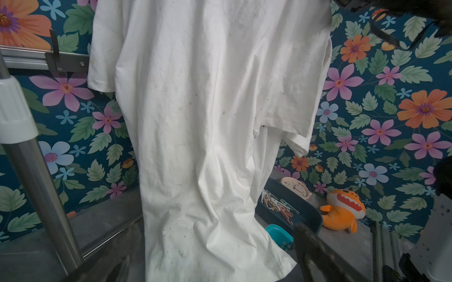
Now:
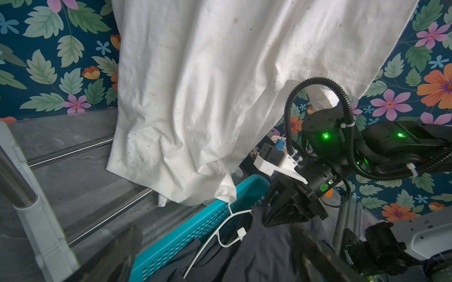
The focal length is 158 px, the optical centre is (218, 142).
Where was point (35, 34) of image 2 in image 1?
[94, 150]
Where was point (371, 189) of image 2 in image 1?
[399, 214]
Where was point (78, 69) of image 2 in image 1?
[119, 163]
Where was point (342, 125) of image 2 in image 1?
moved
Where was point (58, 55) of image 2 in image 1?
[107, 158]
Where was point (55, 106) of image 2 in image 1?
[102, 194]
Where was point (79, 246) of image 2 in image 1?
out of view
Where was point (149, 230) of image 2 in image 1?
out of view
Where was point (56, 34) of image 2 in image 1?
[106, 146]
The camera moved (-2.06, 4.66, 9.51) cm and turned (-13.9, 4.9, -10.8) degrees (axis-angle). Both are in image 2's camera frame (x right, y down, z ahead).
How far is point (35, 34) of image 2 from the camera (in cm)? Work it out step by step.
Same point in image 1: (94, 150)
Lens distortion: small, but non-square pixels can throw off triangulation
Estimated depth ≈ 30.8 cm
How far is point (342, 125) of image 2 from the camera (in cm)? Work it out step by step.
Same point in image 1: it moved, so can't triangulate
Estimated depth ≈ 24.0 cm
